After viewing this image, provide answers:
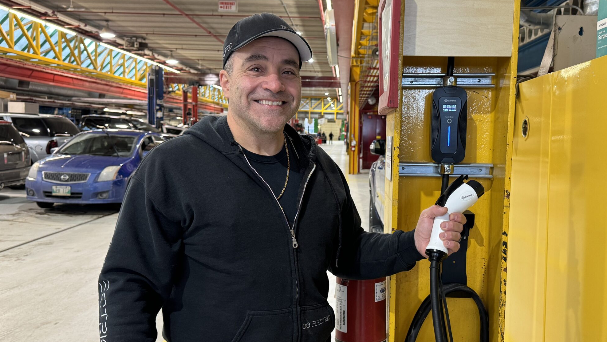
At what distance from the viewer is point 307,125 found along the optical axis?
5215 centimetres

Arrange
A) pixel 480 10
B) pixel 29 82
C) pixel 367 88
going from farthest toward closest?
1. pixel 29 82
2. pixel 367 88
3. pixel 480 10

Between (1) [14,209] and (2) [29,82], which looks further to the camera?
(2) [29,82]

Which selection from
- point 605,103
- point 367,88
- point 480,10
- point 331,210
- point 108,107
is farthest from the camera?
point 108,107

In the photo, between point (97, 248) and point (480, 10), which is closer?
point (480, 10)

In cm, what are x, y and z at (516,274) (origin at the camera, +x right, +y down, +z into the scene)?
(91, 44, 201)

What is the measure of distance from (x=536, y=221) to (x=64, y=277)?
455cm

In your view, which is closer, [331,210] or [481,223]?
[331,210]

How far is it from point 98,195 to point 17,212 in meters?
1.59

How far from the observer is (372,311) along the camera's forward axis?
2.23 m

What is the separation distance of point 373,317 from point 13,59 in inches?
650

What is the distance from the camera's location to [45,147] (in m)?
11.2

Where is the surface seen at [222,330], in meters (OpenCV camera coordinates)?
(-0.23, 0.45, 1.38)

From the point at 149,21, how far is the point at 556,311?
14.9 m

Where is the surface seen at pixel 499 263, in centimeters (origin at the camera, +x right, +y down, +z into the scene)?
(86, 41, 206)

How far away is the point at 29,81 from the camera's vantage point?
17.6 meters

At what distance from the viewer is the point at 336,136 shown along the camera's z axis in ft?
199

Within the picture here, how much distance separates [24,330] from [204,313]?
9.66 ft

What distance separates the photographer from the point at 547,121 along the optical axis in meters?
1.64

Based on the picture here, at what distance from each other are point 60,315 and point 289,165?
3.23 m

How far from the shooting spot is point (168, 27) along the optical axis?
15.6 m

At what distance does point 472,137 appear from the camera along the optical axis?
7.14 feet

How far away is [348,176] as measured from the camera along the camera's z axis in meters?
15.7
